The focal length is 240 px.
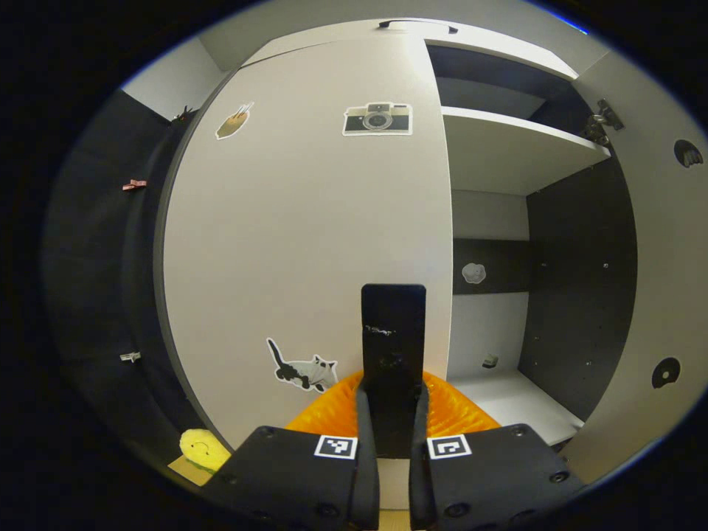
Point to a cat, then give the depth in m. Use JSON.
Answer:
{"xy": [301, 369], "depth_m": 0.156}

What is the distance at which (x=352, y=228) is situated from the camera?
149 millimetres

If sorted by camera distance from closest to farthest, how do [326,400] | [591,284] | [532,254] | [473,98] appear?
[326,400] → [591,284] → [473,98] → [532,254]

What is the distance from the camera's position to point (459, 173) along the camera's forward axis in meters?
0.33

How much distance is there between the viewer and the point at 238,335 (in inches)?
6.47

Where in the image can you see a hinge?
(601, 122)

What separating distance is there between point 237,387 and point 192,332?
69 mm

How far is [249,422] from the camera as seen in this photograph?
0.17 metres

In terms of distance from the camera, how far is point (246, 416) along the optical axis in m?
0.17

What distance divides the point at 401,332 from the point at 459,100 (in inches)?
18.38

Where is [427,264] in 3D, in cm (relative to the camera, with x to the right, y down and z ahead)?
(4.5, -0.1, 14.1)

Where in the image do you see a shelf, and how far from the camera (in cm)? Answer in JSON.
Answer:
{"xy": [515, 147], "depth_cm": 20.8}

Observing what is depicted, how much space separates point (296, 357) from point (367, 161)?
0.16m

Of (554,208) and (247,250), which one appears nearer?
(247,250)

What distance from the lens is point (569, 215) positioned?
250mm

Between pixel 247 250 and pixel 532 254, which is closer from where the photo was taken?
pixel 247 250

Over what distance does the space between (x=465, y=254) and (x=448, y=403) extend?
1.305ft

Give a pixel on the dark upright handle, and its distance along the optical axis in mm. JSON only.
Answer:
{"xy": [393, 332], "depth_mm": 106}

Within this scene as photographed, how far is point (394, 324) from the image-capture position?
106 mm

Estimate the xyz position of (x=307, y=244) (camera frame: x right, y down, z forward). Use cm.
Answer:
(-3.1, -1.6, 15.4)

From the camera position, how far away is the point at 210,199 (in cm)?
16.7
